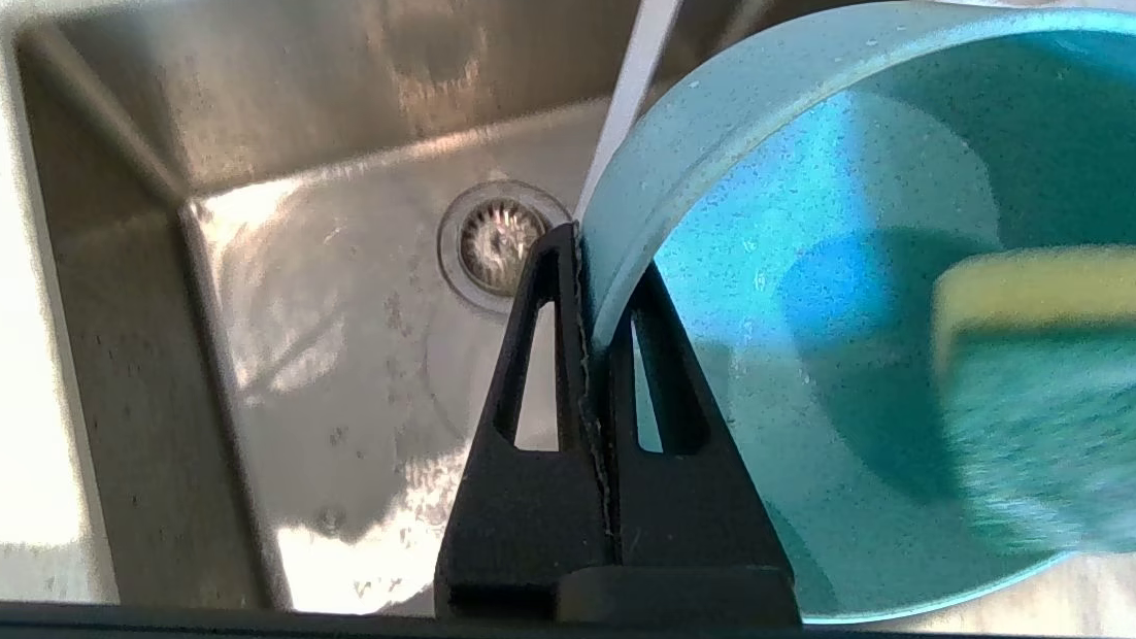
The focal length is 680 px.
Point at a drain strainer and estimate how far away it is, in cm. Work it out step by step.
Pixel: (501, 214)
Opposite edges: (456, 292), (527, 185)
Size in pixels = √((527 − 456)² + (292 − 185)²) = 128 px
True size ≈ 10.6 cm
Depth = focal length × true size ÷ size in pixels = 680 × 10.6 ÷ 128 = 56.3 cm
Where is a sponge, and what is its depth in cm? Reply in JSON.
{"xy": [1070, 490], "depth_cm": 12.6}
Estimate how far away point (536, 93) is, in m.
0.518
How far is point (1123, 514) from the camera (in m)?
0.121
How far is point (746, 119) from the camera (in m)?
0.092
